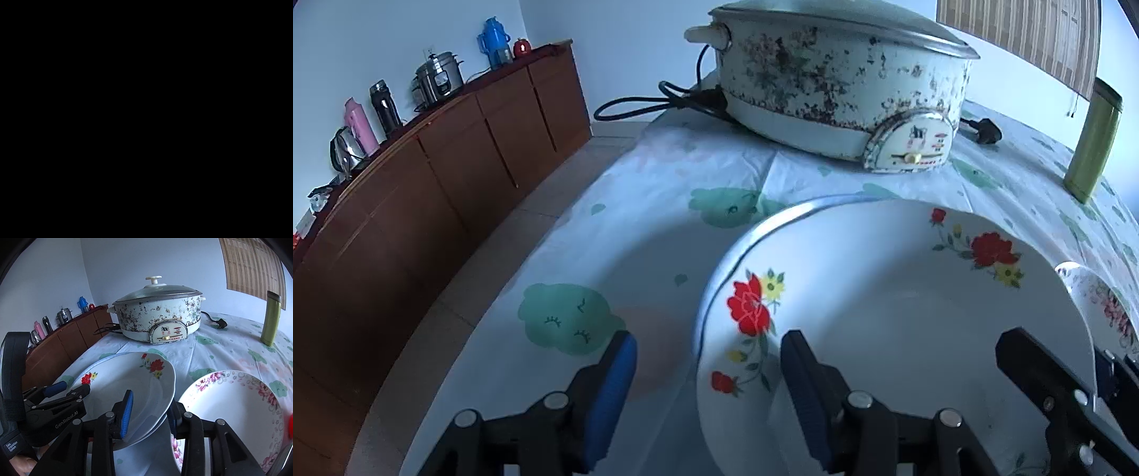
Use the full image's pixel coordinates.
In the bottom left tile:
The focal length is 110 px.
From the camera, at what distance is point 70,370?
26.4cm

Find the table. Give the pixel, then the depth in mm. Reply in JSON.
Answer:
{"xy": [219, 351], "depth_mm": 224}

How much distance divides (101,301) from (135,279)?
0.959 meters

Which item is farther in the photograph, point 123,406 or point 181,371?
point 181,371

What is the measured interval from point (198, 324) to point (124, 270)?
1.915m

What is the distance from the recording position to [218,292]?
1.083 metres

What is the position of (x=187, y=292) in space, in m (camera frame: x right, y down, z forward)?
(0.095, -0.169, 0.217)

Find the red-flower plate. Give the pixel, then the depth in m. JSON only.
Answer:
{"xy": [127, 384], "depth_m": 0.180}

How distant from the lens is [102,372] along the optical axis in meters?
0.196

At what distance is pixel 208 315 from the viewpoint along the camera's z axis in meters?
0.433

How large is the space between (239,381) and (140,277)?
1.911 m

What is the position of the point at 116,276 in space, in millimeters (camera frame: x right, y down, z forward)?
(-554, -1567, 1510)

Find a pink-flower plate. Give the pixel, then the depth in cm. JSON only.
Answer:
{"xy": [232, 402], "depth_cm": 12.8}

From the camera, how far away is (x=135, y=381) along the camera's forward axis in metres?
0.180

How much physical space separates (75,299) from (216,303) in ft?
8.286

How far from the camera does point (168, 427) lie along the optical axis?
127 mm

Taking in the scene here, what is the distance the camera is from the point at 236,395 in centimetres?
13.2

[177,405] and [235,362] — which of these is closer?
[177,405]

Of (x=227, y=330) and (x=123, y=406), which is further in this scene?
(x=227, y=330)

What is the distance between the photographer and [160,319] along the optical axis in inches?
9.37
